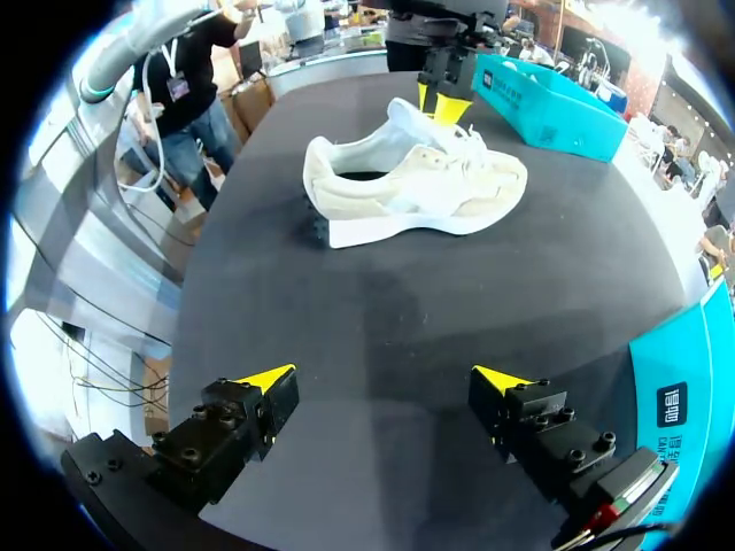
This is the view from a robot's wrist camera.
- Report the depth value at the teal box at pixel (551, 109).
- 28.5 centimeters
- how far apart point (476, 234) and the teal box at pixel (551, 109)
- 33.9 centimeters
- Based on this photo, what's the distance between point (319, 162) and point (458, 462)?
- 31.3 centimeters
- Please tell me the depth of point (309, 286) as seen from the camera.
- 27.0 centimeters
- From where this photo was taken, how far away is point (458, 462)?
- 17.5 centimeters
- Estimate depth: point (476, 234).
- 28.4 centimeters
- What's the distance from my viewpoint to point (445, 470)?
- 17.2 centimeters
